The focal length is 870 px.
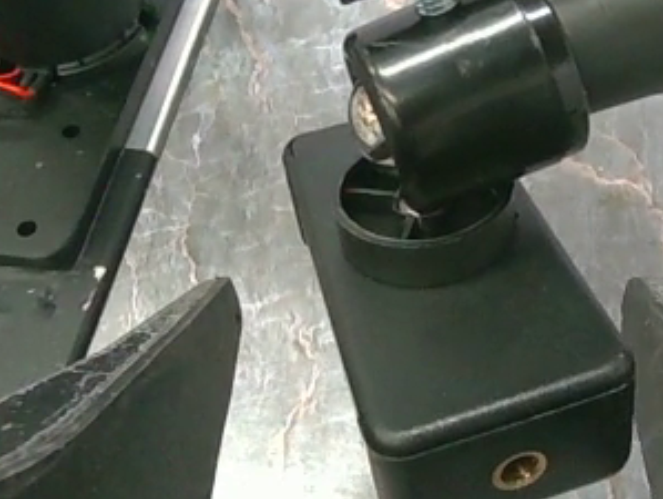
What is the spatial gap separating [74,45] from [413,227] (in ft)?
0.716

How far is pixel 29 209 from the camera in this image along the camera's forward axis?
290mm

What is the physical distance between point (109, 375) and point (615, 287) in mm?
203

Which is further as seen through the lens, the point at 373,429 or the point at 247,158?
the point at 247,158

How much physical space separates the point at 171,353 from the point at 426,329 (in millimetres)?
33

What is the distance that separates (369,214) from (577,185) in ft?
0.598

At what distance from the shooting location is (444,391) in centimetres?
10.8

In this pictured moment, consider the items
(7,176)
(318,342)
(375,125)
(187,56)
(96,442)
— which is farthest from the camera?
(187,56)

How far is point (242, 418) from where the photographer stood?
10.26 inches

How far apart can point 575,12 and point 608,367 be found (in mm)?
46

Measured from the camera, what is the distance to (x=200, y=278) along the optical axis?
286mm

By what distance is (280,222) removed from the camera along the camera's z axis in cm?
29.5

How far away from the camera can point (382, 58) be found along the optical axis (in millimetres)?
112

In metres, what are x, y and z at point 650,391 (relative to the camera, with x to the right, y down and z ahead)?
(0.047, 0.021, 0.124)

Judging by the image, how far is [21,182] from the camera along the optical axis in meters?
0.296

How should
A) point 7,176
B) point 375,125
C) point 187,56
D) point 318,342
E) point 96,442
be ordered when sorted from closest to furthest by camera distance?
point 96,442 → point 375,125 → point 318,342 → point 7,176 → point 187,56

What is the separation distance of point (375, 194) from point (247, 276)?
0.157 metres

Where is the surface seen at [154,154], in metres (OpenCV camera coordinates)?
(-0.062, -0.034, 0.313)

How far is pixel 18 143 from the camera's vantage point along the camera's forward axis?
1.000 ft

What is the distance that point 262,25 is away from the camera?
34.5cm

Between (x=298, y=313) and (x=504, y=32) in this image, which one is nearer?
(x=504, y=32)

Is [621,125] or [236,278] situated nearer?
[236,278]

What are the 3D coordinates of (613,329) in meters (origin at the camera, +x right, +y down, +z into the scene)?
(0.037, 0.010, 0.111)
